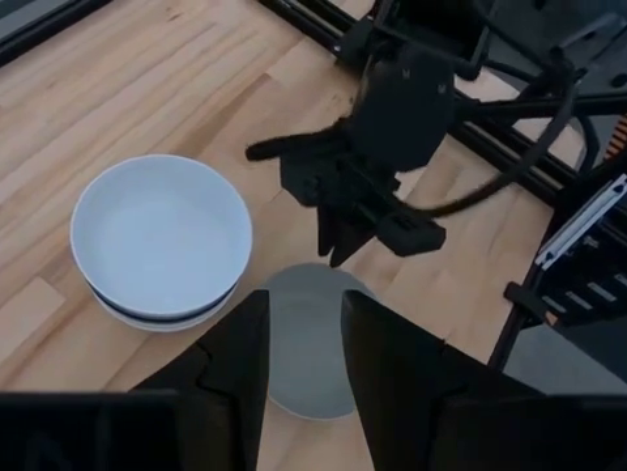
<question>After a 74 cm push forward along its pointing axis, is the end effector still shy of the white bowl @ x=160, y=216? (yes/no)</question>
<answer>no</answer>
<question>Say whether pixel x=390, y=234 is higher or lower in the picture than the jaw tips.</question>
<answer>higher</answer>
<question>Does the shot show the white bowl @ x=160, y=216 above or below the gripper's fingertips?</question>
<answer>above</answer>
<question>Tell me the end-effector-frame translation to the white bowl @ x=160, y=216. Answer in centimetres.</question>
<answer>left by 12.0 cm / down by 6.4 cm / forward by 29.8 cm</answer>
